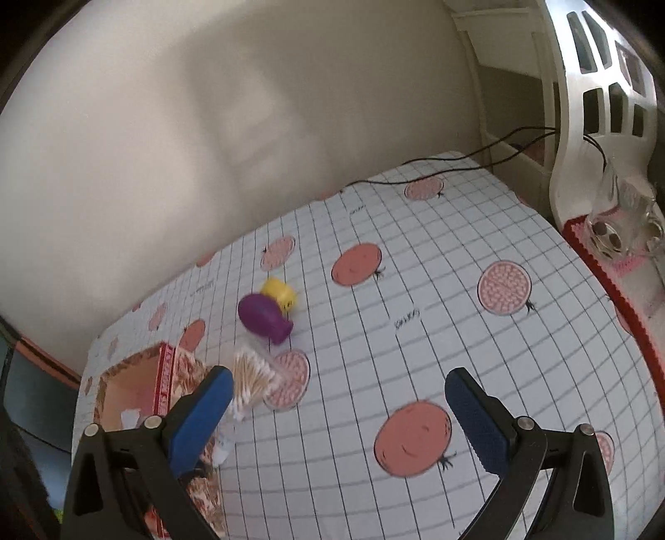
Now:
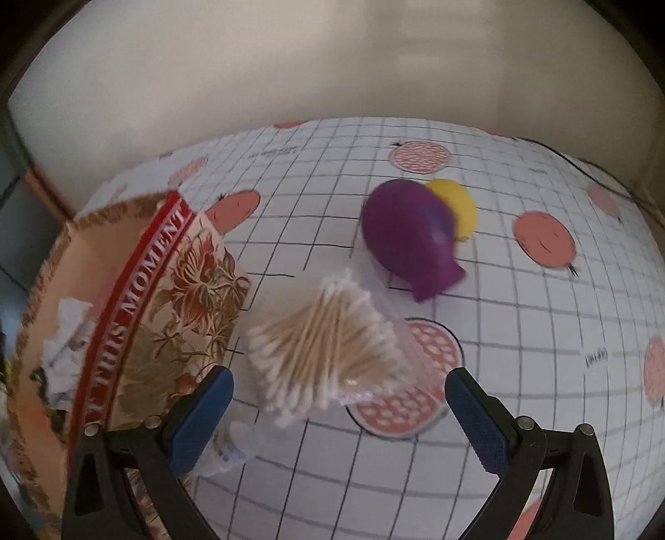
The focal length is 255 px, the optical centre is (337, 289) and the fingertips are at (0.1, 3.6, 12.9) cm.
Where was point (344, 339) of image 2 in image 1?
[248, 374]
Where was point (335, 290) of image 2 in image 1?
[239, 356]
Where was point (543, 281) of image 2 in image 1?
[352, 295]
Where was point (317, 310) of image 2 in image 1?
[235, 367]
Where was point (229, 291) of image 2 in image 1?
[204, 375]
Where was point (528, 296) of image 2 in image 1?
[341, 310]
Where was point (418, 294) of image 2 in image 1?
[275, 343]
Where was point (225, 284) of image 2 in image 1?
[201, 372]
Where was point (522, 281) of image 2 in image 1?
[337, 303]
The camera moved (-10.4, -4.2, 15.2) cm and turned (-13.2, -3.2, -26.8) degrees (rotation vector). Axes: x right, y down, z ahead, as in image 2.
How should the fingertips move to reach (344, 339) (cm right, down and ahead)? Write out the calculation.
Match in image 1: (248, 374)
Lens distortion: too large to triangulate
Estimated depth ~ 12.4 cm
Right of the camera = (x - centre x) * depth / focal length = (344 - 337) * 12.4 / 255 = 0.3 cm
Down from the camera = (y - centre y) * depth / focal length = (339 - 289) * 12.4 / 255 = 2.4 cm
Offset = (right, down, depth) - fingertips = (0.3, 2.4, 12.4) - (0.1, 3.6, 12.9) = (0.2, -1.2, -0.5) cm
Would the fingertips close on that exact spot? maybe
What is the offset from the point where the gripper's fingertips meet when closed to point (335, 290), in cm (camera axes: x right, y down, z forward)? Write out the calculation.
Match in image 1: (239, 356)
Lens distortion: too large to triangulate
Estimated depth ~ 14.0 cm
Right of the camera = (x - centre x) * depth / focal length = (335 - 337) * 14.0 / 255 = -0.1 cm
Down from the camera = (y - centre y) * depth / focal length = (290 - 289) * 14.0 / 255 = 0.1 cm
Offset = (right, down, depth) - fingertips = (-0.1, 0.1, 14.0) - (0.1, 3.6, 12.9) = (-0.2, -3.5, 1.1) cm
Would the fingertips close on that exact spot? no
